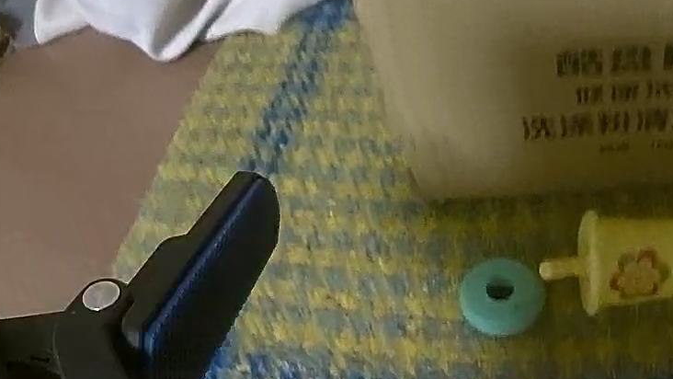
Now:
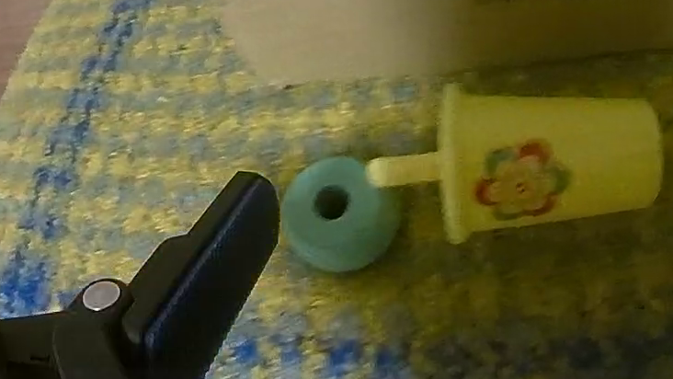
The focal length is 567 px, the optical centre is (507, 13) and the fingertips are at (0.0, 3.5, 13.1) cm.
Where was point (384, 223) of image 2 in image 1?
[537, 302]
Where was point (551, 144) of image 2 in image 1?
[658, 251]
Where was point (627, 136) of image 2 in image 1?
out of view
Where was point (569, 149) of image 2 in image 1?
[669, 254]
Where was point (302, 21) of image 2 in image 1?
[473, 159]
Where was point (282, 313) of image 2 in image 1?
[457, 365]
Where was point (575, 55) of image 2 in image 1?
[664, 183]
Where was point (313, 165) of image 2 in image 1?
[481, 262]
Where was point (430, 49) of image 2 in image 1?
[563, 178]
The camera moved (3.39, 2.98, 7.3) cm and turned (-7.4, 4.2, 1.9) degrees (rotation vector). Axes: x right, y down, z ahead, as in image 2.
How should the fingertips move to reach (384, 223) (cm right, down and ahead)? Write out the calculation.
In image 1: (537, 302)
Lens distortion: too large to triangulate
Depth ≈ 14.8 cm
Right of the camera ≈ -3.4 cm
Down from the camera ≈ 5.8 cm
From the fingertips = (right, down, depth) - fingertips = (-3.4, 5.8, 14.8) - (0.0, 3.5, 13.1) = (-3.4, 2.3, 1.7) cm
Between the fingers? no
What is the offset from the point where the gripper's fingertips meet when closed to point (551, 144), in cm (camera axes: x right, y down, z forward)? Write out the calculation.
In image 1: (658, 251)
Lens distortion: too large to triangulate
Depth ≈ 13.7 cm
Right of the camera = (x - centre x) * depth / focal length = (551 - 507) * 13.7 / 567 = 1.1 cm
Down from the camera = (y - centre y) * depth / focal length = (144 - 13) * 13.7 / 567 = 3.2 cm
From the fingertips = (right, down, depth) - fingertips = (1.1, 3.2, 13.7) - (0.0, 3.5, 13.1) = (1.1, -0.3, 0.6) cm
Between the fingers? maybe
